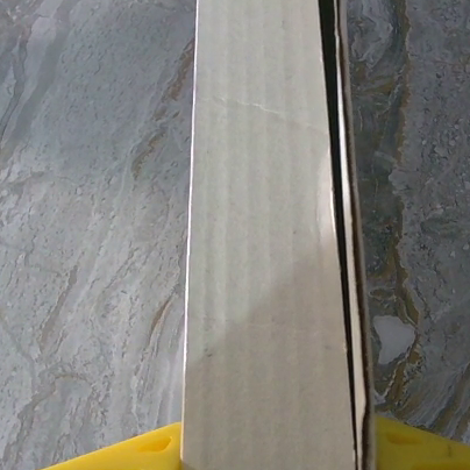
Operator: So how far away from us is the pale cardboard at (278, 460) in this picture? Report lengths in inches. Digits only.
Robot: 2.6
